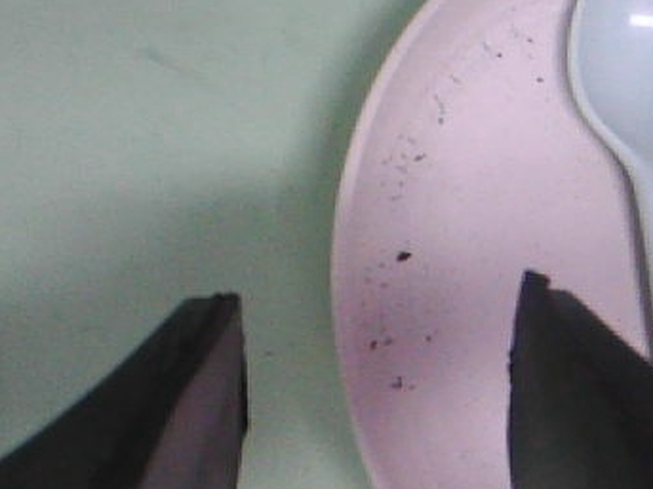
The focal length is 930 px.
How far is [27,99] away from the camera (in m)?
0.202

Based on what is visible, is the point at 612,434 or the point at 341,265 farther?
the point at 341,265

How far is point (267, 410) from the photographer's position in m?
0.208

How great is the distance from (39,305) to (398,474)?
0.266ft

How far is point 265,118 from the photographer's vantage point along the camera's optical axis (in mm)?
216

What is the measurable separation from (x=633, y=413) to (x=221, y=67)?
0.149 metres

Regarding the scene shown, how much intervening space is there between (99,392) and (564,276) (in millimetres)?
156

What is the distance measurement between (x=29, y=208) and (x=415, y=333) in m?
0.088

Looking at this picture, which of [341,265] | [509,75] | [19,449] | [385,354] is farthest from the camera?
[509,75]

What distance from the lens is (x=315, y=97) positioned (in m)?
0.220

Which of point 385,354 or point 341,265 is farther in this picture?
point 385,354

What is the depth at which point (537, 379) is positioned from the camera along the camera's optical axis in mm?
112

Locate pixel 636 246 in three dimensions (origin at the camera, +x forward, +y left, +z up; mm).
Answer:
(233, -78, -1)

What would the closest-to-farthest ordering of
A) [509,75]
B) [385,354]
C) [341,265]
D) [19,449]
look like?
[19,449] < [341,265] < [385,354] < [509,75]

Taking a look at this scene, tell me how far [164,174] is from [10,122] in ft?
0.110

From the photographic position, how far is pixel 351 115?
0.222 metres

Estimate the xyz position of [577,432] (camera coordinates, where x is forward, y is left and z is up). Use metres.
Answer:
(0.098, -0.026, -0.019)

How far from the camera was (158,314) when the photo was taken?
0.670 ft

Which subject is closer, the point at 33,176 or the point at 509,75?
the point at 33,176

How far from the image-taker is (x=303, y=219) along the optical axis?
8.48 inches

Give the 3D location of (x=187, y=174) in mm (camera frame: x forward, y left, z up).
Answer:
(209, 31, 16)

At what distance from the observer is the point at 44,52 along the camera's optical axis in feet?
0.669

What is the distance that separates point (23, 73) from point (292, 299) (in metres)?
0.076
